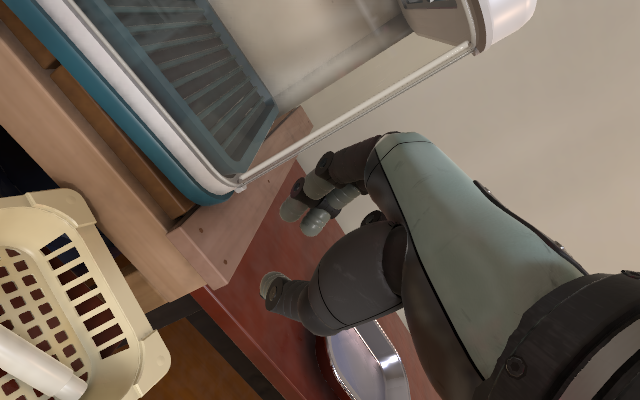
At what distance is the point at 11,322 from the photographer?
0.729 feet

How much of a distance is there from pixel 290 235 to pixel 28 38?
49.9 centimetres

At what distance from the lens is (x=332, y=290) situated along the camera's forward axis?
10.9 cm

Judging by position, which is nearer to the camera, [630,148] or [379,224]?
[379,224]

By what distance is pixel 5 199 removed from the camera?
22.0 centimetres

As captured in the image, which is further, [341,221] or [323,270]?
[341,221]

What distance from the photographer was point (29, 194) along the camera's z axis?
0.231m

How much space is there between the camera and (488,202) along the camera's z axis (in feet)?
0.311

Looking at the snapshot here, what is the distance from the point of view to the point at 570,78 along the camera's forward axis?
820mm

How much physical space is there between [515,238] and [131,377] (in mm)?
275

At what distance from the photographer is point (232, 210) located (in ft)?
1.138

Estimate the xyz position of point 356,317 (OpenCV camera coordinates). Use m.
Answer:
(0.012, 0.039, 0.110)

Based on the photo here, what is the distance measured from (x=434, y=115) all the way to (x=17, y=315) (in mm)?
895

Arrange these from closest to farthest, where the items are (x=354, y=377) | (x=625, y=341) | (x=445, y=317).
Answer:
1. (x=625, y=341)
2. (x=445, y=317)
3. (x=354, y=377)

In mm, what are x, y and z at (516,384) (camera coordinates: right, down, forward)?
(34, 32, 57)

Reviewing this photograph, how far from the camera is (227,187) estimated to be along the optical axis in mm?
295

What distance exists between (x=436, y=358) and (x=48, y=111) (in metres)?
0.301

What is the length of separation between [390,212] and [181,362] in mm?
1137

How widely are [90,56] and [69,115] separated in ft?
0.154

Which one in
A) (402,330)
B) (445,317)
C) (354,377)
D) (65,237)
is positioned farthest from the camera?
(402,330)

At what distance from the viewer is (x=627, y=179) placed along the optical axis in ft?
2.981

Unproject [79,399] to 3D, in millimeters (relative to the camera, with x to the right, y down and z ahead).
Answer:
(-171, 142, 234)
